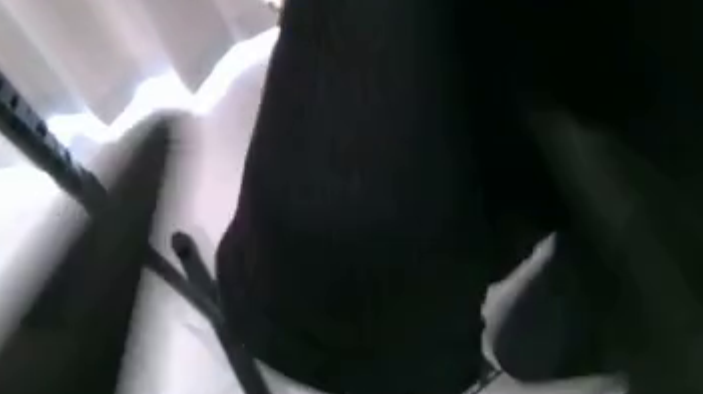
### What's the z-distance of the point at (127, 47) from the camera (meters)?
Judging by eye, the point at (127, 47) is 1.28 meters from the camera.

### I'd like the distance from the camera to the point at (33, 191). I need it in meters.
The distance between the lens and the point at (33, 191) is 1.30 meters.

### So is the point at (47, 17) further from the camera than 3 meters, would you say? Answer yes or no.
No.

